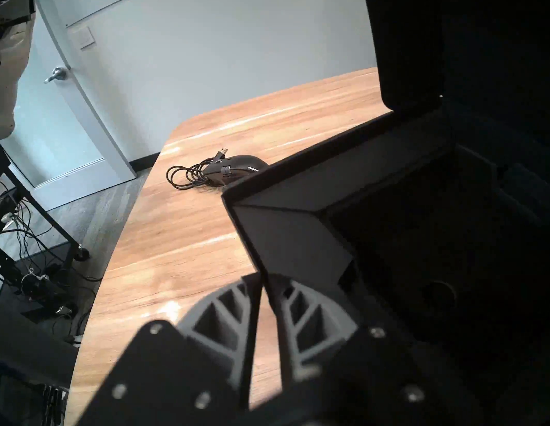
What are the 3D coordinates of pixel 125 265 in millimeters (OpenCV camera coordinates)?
(-219, 77, 346)

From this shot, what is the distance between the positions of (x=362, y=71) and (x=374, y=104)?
23.9 centimetres

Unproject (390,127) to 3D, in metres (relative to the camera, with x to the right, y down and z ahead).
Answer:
(0.091, -0.068, 0.192)

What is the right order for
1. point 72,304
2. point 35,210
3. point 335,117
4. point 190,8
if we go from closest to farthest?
1. point 335,117
2. point 72,304
3. point 190,8
4. point 35,210

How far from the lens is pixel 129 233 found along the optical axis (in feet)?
1.294

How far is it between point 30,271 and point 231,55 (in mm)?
1777

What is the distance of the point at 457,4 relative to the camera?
12.7cm

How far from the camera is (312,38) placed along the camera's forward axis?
5.544ft

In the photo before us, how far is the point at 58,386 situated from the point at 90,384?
0.368 metres

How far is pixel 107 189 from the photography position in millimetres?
2060

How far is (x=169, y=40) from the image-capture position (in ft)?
4.988

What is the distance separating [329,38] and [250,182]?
202.4 cm

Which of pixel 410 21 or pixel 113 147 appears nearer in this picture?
pixel 410 21

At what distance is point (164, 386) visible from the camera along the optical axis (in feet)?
0.176

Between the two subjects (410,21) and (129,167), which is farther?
(129,167)

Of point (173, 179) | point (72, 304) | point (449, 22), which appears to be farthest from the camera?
point (72, 304)

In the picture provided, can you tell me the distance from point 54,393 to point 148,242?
0.653m

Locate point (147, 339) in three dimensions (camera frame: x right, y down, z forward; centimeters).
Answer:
(-3.8, 3.8, 7.0)

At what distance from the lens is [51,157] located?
1842mm

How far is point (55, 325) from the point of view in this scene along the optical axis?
1119mm

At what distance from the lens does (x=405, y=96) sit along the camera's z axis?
186 millimetres

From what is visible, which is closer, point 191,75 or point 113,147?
point 191,75

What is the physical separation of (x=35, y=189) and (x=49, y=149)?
1.454ft
